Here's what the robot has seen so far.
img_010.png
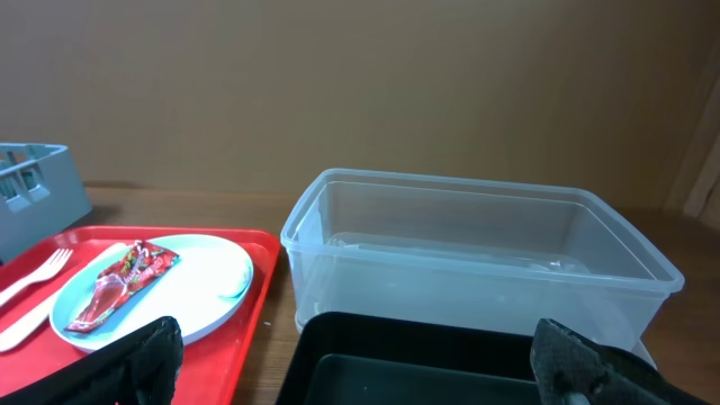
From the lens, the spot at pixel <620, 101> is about 0.547 metres away.
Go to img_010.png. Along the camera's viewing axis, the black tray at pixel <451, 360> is 0.307 metres out.
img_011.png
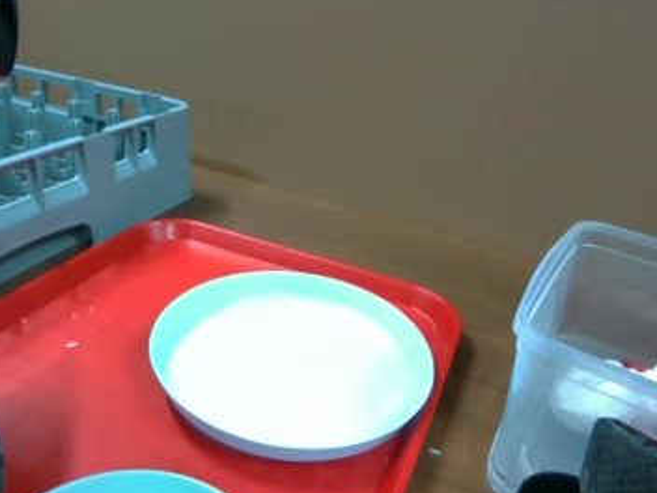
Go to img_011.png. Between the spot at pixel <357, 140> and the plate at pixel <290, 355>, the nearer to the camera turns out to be the plate at pixel <290, 355>.
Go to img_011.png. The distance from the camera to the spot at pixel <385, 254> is 0.582 metres.
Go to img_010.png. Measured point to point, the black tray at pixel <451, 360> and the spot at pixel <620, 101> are 0.491 metres apart.
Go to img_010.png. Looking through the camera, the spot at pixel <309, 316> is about 0.337 metres away.
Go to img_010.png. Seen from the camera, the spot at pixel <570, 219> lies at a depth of 0.429 metres.
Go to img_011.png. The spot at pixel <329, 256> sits 0.569 metres from the camera.
